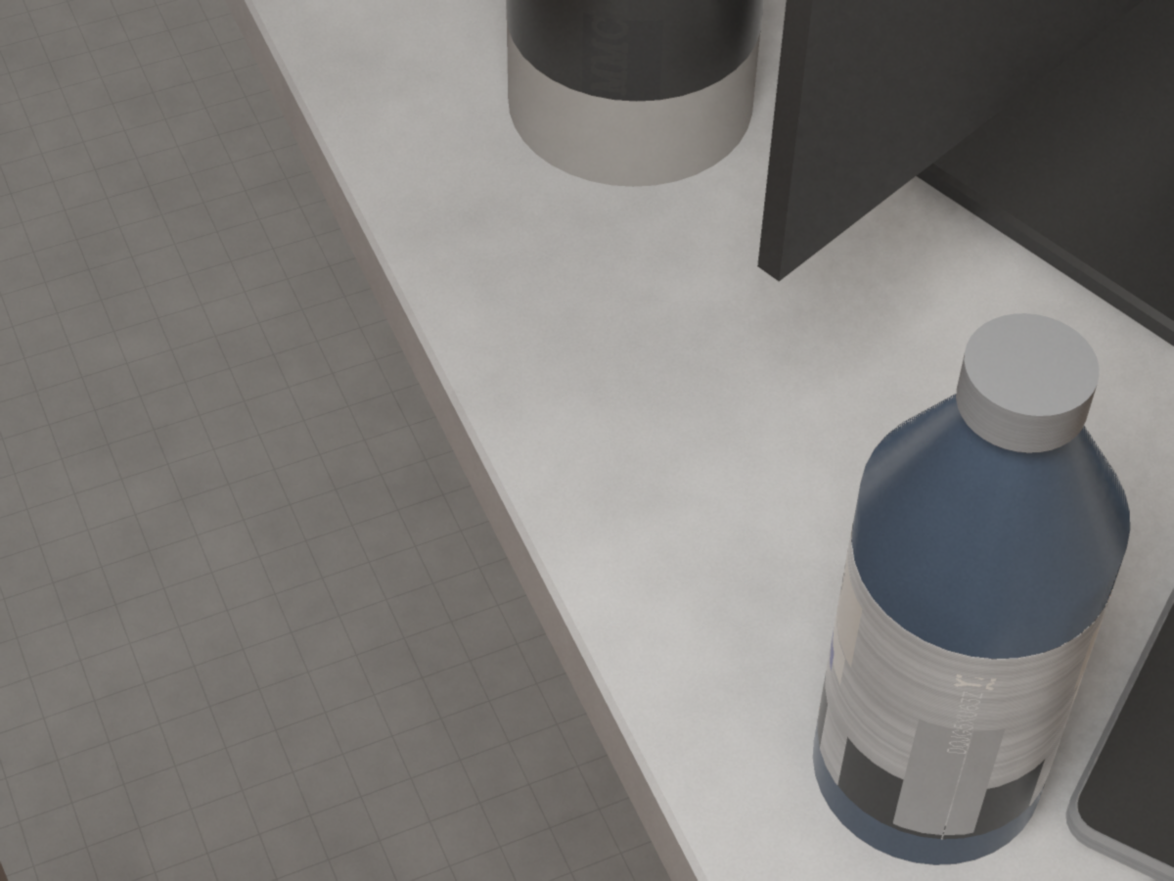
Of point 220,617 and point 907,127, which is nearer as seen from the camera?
point 907,127

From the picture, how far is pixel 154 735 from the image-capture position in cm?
148.4

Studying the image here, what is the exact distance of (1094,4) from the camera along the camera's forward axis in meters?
0.663

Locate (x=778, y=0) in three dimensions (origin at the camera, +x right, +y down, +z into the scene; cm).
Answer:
(7.2, -16.5, 83.8)

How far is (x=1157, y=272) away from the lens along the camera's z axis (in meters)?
0.741

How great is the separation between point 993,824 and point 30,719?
1013 millimetres

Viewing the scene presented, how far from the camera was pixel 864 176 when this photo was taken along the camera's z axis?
0.615 m

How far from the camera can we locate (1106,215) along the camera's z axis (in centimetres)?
75.7

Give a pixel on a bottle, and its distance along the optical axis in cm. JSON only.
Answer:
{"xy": [970, 601], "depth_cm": 52.0}

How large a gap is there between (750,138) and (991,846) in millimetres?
286

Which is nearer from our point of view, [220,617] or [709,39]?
[709,39]

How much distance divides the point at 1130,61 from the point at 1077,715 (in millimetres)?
273

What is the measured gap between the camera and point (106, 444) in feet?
5.367

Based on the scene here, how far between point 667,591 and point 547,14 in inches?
7.76

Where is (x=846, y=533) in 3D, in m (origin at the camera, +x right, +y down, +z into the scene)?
(0.079, 0.028, 0.685)

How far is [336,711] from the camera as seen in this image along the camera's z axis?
1498 millimetres

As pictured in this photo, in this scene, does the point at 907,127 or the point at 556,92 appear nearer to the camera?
the point at 907,127

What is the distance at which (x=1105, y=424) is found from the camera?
0.713 m
